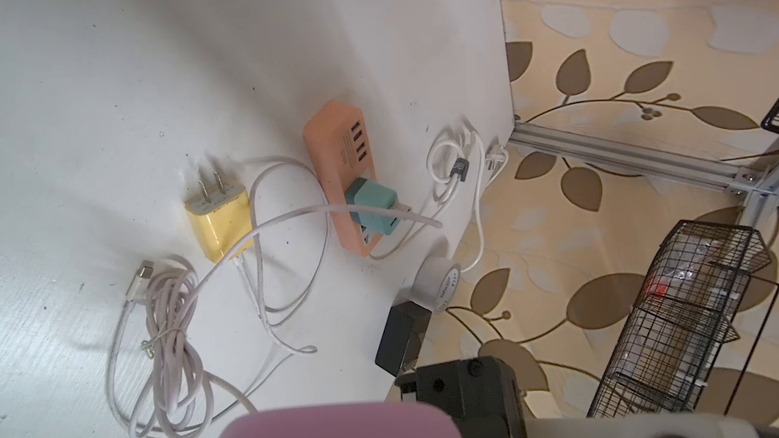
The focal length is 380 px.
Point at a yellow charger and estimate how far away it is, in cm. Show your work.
Pixel: (218, 211)
Edges: (193, 229), (249, 201)
Apparent span = √((249 − 193)² + (229 − 201)²) = 63 px
Actual span ≈ 4.3 cm
Distance from the camera = focal length × actual span / apparent span = 380 × 4.3 / 63 = 25.9 cm
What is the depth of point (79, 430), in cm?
26.4
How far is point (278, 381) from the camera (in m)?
0.434
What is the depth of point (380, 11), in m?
0.356
